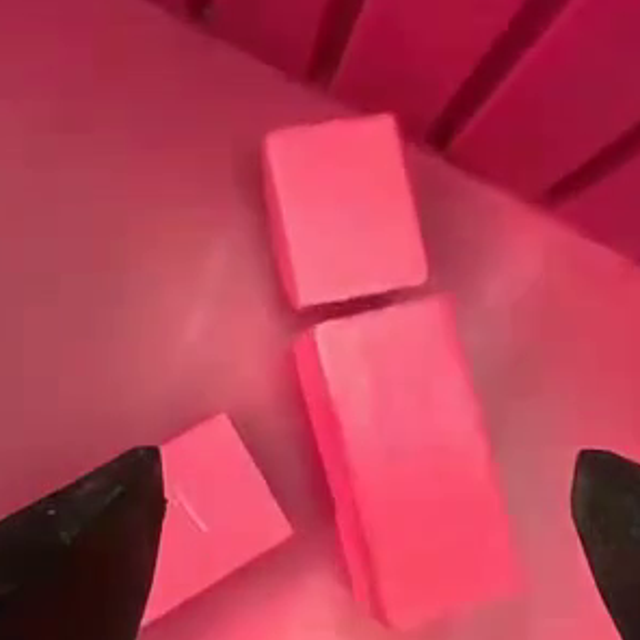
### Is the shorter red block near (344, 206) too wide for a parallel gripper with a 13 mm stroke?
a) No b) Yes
b

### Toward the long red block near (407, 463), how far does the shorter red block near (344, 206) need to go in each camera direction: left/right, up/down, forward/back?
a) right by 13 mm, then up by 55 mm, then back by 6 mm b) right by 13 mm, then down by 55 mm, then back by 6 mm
b

